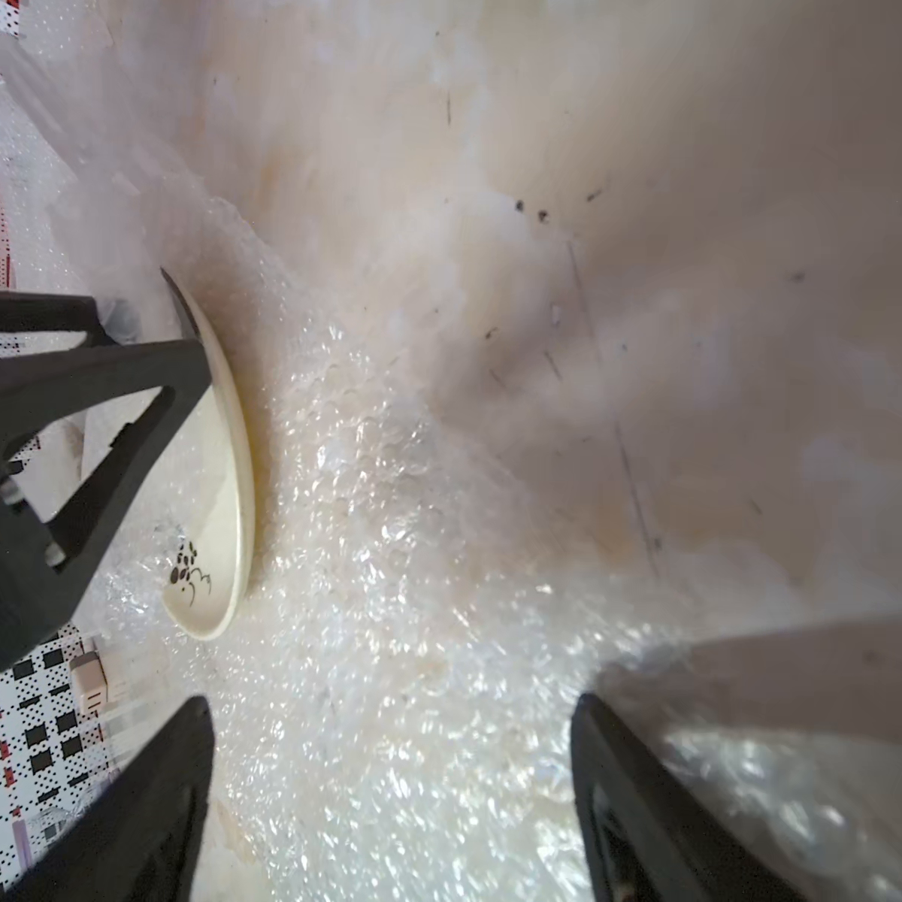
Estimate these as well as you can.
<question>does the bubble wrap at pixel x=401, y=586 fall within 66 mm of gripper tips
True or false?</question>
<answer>True.</answer>
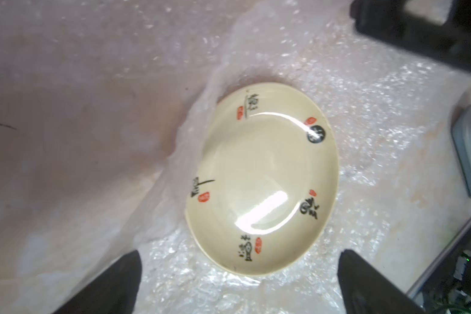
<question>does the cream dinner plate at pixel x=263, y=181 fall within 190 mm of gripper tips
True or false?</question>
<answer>True.</answer>
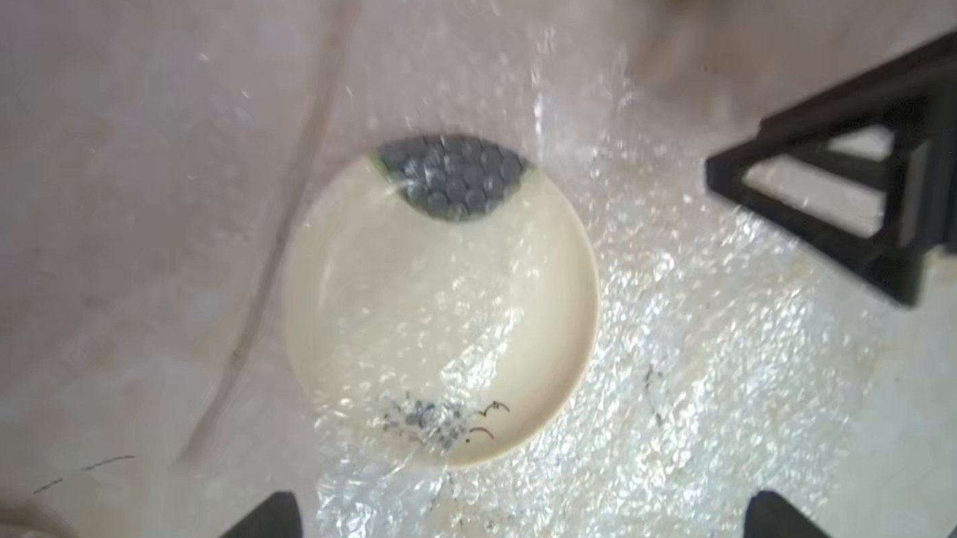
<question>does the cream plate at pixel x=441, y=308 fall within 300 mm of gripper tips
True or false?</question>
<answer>True.</answer>
